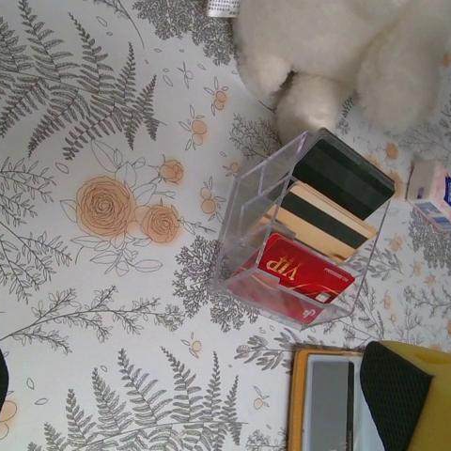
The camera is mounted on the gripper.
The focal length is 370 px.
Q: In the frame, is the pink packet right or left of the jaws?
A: right
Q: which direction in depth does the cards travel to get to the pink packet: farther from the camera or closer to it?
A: farther
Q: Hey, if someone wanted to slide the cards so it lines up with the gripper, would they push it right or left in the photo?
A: left
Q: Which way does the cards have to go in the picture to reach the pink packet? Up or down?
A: up
